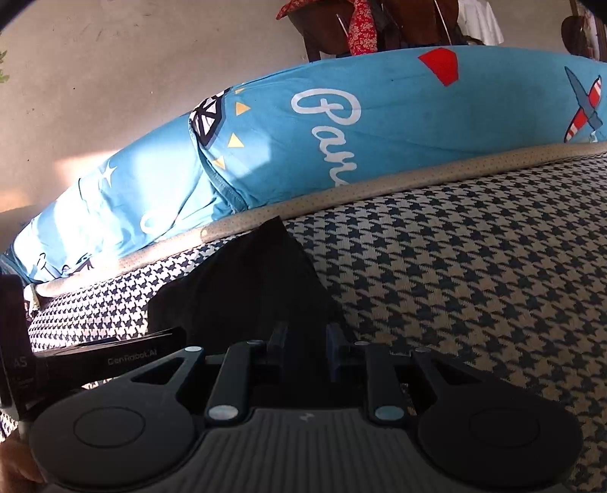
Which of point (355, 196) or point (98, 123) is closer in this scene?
point (355, 196)

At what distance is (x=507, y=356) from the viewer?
0.539 ft

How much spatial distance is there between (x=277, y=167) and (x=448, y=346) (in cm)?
29.1

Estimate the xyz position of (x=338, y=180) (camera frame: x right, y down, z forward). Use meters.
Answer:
(0.044, -0.110, 0.362)

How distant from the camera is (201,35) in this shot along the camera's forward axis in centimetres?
83.0

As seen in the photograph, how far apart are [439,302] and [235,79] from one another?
123.7cm

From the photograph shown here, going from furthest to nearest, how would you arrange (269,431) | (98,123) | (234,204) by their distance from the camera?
1. (98,123)
2. (234,204)
3. (269,431)

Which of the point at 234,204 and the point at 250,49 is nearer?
the point at 234,204

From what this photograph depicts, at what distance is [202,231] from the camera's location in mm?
385

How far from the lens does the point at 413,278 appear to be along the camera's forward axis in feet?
0.784

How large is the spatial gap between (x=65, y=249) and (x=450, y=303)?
2.205 feet

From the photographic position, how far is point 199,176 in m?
0.366

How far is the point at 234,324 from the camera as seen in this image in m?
0.205

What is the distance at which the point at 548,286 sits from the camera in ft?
0.597

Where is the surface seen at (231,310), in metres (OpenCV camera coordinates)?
(-0.061, 0.038, 0.227)

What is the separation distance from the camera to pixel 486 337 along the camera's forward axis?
181 millimetres

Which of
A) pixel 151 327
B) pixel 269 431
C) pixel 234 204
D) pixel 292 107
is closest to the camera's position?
pixel 269 431

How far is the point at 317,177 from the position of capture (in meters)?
0.361

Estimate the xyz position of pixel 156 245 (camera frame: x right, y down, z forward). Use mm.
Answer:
(-237, -28, 405)

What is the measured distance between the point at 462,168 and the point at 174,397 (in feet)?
1.248

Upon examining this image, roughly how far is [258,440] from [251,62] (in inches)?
54.95

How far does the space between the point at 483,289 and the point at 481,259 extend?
3.3 cm

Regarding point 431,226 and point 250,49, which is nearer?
point 431,226
